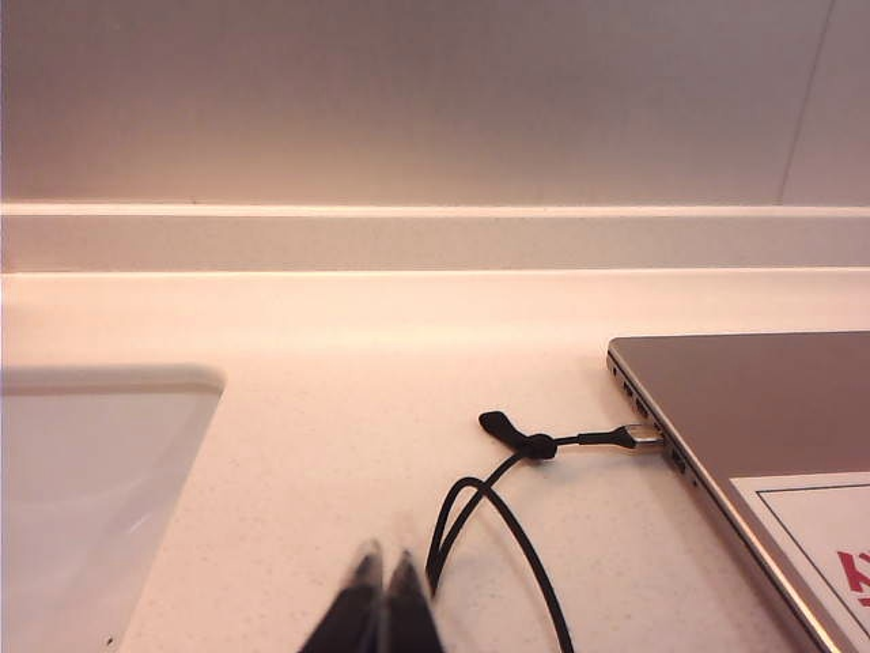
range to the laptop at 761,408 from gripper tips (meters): 0.272
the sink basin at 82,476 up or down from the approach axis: down
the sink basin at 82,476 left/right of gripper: left
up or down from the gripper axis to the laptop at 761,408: down
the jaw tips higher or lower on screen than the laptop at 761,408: lower
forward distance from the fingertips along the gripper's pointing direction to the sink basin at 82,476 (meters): 0.152
